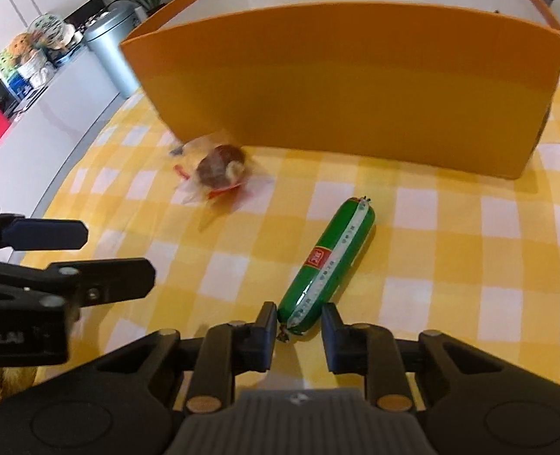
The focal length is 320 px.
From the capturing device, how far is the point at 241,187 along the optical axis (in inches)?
9.50

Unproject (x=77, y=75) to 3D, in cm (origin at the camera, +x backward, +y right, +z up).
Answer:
(-116.2, -94.0, 69.4)

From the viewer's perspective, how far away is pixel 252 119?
23.4 cm

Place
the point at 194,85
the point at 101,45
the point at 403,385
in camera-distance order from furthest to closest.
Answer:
the point at 101,45 → the point at 194,85 → the point at 403,385

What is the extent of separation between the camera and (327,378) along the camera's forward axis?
0.156 meters

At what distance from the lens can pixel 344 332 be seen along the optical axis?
100mm

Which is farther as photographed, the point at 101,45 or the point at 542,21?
the point at 101,45

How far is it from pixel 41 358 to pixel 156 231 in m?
0.181

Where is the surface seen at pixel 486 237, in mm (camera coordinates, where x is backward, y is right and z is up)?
(-169, 124, -5)

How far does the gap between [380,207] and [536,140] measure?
0.114 metres

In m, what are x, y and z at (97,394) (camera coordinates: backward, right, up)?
(-0.054, -0.039, -0.035)

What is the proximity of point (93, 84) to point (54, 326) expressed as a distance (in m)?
1.606

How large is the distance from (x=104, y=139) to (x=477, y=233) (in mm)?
384

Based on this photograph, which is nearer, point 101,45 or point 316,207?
point 316,207

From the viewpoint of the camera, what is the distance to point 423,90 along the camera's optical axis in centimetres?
16.0

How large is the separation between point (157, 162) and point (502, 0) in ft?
1.203

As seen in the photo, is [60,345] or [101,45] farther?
[101,45]

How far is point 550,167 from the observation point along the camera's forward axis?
0.576 feet

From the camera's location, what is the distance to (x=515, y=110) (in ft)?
0.460

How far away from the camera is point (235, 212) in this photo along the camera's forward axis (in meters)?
0.231

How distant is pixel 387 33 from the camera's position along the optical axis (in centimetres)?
13.8

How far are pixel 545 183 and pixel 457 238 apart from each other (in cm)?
8.9

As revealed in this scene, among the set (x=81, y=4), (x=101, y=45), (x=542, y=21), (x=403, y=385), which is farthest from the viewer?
(x=81, y=4)
